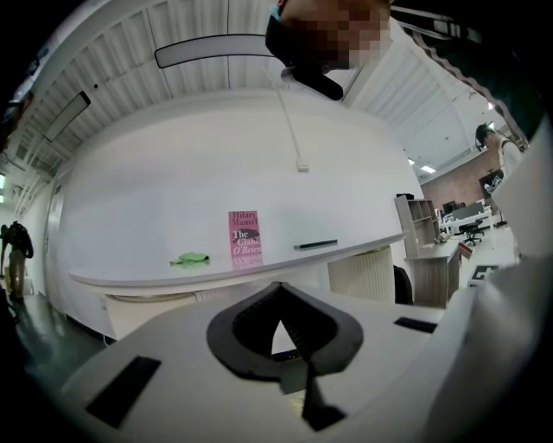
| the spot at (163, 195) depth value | 72 centimeters. |
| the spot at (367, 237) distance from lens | 88 centimeters. |
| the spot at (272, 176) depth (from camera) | 87 centimeters. |
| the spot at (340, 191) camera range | 93 centimeters. |
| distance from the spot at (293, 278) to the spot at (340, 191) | 72 centimeters. |
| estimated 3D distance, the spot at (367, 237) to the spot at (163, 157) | 171 centimeters. |
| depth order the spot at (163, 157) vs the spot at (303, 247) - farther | The spot at (163, 157). |
